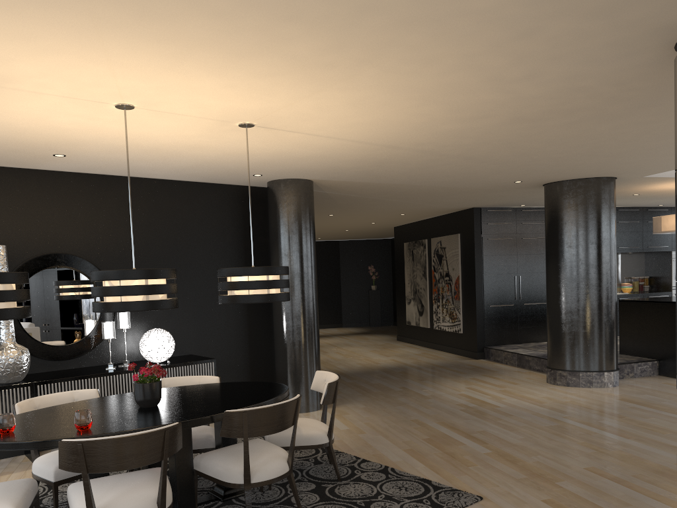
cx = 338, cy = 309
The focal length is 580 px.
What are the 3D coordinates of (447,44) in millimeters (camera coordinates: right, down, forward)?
(552, -1347, 2965)

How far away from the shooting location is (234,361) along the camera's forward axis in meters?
7.03

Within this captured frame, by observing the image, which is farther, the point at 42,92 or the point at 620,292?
the point at 620,292

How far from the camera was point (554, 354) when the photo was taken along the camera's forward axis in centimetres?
795

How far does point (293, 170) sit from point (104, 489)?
13.1 feet

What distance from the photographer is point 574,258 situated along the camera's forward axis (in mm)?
7668

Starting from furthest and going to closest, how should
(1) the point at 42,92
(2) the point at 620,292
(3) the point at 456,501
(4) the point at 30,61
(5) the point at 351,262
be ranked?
(5) the point at 351,262 → (2) the point at 620,292 → (3) the point at 456,501 → (1) the point at 42,92 → (4) the point at 30,61

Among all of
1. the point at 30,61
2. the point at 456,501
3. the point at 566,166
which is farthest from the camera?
the point at 566,166

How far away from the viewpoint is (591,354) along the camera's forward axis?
766 cm

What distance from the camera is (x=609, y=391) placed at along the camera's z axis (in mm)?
7393

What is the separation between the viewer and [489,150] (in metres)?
5.59

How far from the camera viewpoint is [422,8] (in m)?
2.55

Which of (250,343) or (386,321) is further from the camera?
(386,321)

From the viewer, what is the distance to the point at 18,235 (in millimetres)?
5543

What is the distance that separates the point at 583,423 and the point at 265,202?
14.5 ft

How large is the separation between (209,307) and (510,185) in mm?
4341

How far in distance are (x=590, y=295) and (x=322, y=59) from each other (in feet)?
18.9

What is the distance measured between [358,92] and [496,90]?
2.91ft

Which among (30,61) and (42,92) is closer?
(30,61)

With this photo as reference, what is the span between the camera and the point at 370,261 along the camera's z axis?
1830 centimetres

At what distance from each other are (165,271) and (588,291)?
19.2 feet

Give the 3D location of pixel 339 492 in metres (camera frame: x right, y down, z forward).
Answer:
(0.01, 1.33, 4.25)

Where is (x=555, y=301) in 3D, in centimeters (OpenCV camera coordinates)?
(293, -12, 789)
